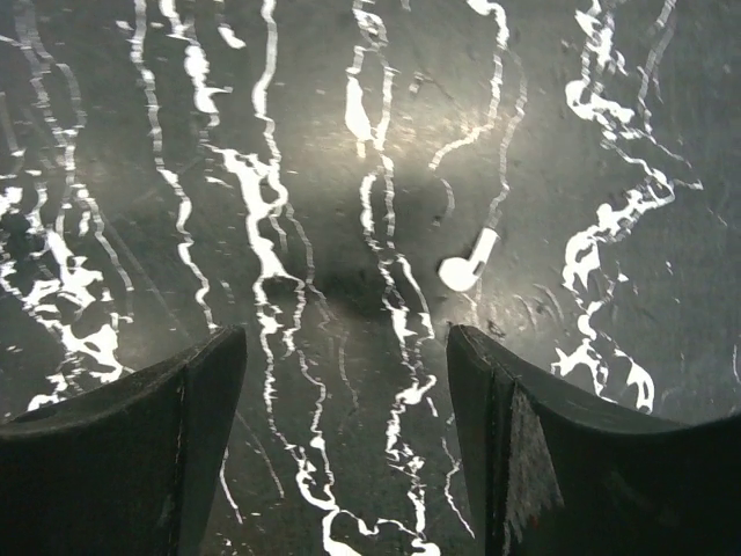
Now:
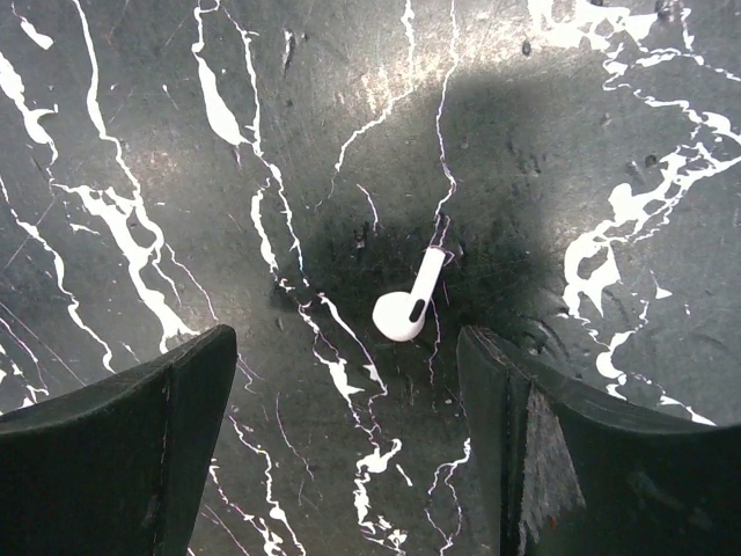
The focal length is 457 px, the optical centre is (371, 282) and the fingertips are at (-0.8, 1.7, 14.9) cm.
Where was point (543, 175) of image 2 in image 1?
[560, 192]
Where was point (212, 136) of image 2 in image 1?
[345, 130]
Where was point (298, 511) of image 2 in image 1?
[336, 439]
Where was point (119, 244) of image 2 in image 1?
[245, 198]
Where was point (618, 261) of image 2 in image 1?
[600, 253]
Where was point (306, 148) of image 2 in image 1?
[413, 150]
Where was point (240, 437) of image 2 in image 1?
[303, 370]
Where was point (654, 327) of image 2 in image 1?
[616, 300]
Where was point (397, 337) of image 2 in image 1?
[459, 288]
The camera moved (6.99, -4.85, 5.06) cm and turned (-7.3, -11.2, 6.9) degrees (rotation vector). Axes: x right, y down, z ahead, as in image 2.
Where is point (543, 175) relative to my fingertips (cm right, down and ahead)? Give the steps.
In image 1: (560, 192)
Lens distortion: small
Without the rotation = (560, 192) rotated by (7.3, 11.2, -6.9) degrees = (667, 84)
Disparity in x = 667 - 543 = 124 px
Pixels from centre = 667 - 371 = 296 px
Depth = (focal length × move right - pixels from centre × move ahead) / disparity = (457 × 6.99 - 296 × 5.06) / 124 = (3194.43 - 1497.76) / 124 = 1696.67 / 124 = 13.7 cm
Right of the camera = (x - centre x) × depth / focal length = (543 - 371) × 13.7 / 457 = 5.2 cm
Down from the camera = (y - centre y) × depth / focal length = (175 - 282) × 13.7 / 457 = -3.2 cm
From the fingertips = (right, down, depth) - fingertips = (5.2, -3.2, 13.7) - (-0.8, 1.7, 14.9) = (6.0, -4.9, -1.2) cm
Between the fingers? no
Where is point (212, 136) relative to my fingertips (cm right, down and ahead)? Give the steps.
In image 1: (345, 130)
Lens distortion: small
Without the rotation = (345, 130) rotated by (7.3, 11.2, -6.9) degrees = (413, 60)
Disparity in x = 413 - 212 = 201 px
Pixels from centre = 413 - 371 = 42 px
Depth = (focal length × move right - pixels from centre × move ahead) / disparity = (457 × 6.99 - 42 × 5.06) / 201 = (3194.43 - 212.52) / 201 = 2981.91 / 201 = 14.8 cm
Right of the camera = (x - centre x) × depth / focal length = (212 - 371) × 14.8 / 457 = -5.1 cm
Down from the camera = (y - centre y) × depth / focal length = (136 - 282) × 14.8 / 457 = -4.7 cm
From the fingertips = (right, down, depth) - fingertips = (-5.1, -4.7, 14.8) - (-0.8, 1.7, 14.9) = (-4.3, -6.4, -0.1) cm
Between the fingers? no
